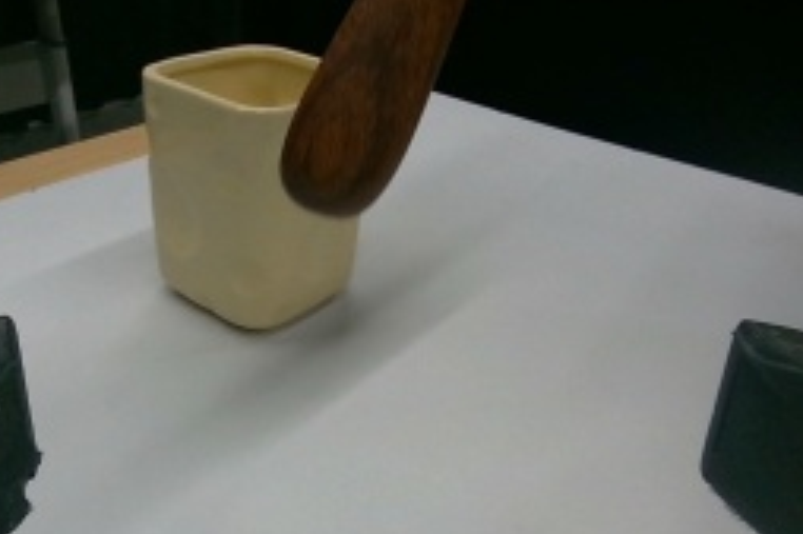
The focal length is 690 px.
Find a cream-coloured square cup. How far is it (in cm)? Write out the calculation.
Pixel: (257, 254)
Opposite edges: (233, 50), (268, 326)
Span in pixels = √((268 - 233)² + (326 - 50)²) = 278 px
Physical span ≈ 13.3 cm
Distance from the camera = focal length · physical span / span in pixels = 690 · 13.3 / 278 = 33.0 cm
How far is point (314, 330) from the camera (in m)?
0.343
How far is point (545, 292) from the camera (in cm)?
38.6
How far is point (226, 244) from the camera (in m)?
0.304
